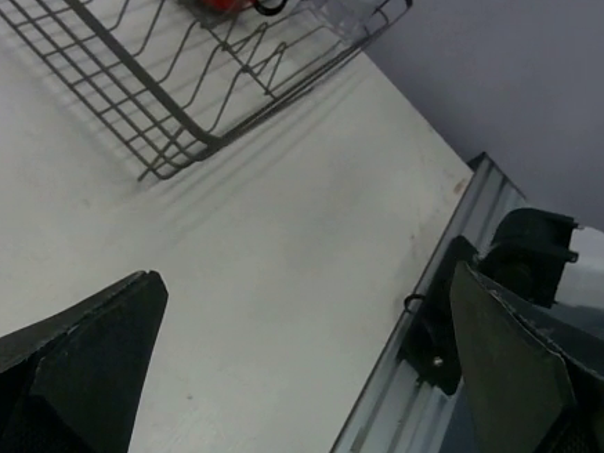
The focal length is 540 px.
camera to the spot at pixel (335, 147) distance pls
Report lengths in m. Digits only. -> 0.607
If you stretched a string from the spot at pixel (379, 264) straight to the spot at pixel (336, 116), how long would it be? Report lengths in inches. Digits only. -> 7.4
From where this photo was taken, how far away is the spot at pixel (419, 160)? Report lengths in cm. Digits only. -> 69.6
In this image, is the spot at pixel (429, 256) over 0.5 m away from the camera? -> Yes
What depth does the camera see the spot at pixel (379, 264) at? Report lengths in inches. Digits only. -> 22.2
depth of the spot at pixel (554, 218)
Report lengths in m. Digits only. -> 0.498
